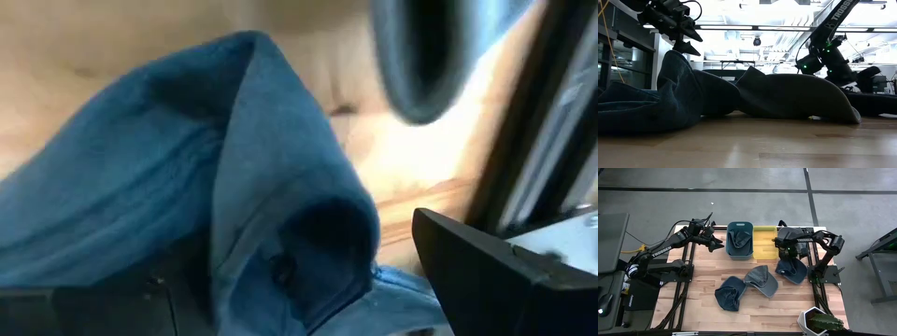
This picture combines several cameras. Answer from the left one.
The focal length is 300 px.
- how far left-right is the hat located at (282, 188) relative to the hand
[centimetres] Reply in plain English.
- The off-center distance of the hat located at (282, 188) from the gripper centerline is 1.6 cm to the left.
